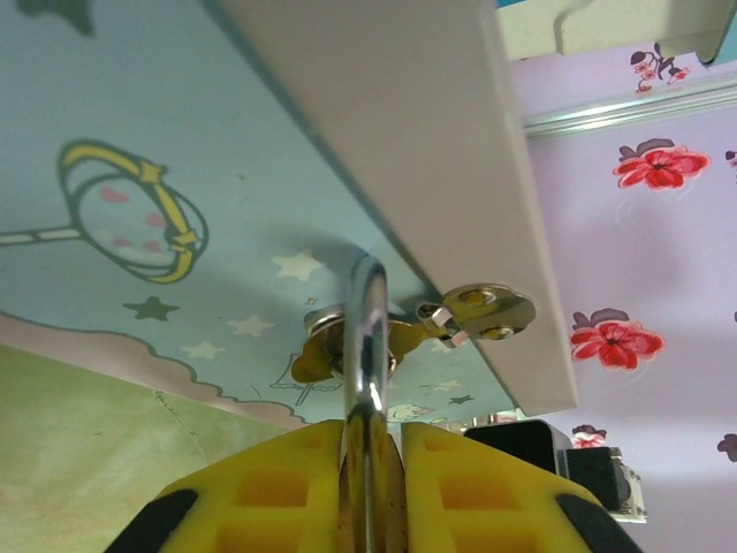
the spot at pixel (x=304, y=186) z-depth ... 65 mm
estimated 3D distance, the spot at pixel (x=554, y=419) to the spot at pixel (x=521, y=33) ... 567 mm
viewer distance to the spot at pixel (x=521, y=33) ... 215 mm
